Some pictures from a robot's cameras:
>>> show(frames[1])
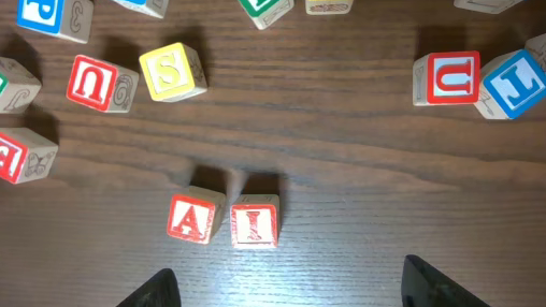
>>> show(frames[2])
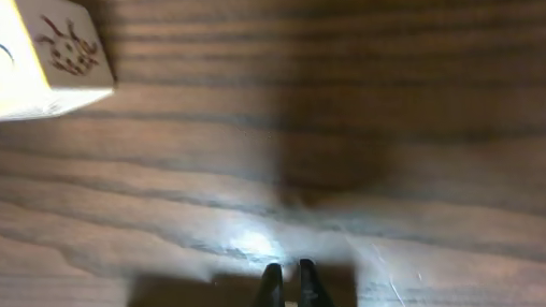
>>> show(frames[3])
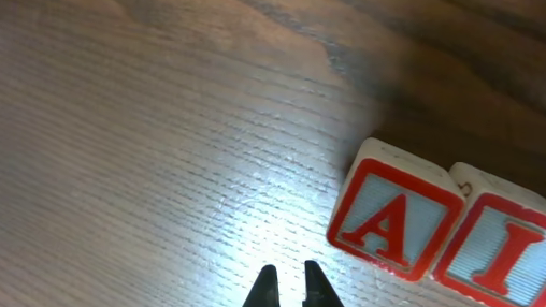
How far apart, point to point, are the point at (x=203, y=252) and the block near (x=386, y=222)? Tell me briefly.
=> About 8.6 cm, straight-line.
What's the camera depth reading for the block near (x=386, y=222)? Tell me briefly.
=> Looks like 9.4 cm.
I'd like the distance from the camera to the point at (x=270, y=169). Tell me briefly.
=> Depth: 13.3 cm.
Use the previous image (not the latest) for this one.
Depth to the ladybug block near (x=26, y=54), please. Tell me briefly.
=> The camera is 9.2 cm from the ladybug block near (x=26, y=54).
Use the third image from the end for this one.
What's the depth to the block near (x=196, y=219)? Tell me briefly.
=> It's roughly 23.0 cm from the lens.
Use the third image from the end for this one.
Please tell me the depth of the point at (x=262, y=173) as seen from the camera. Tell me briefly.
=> Looks like 25.3 cm.
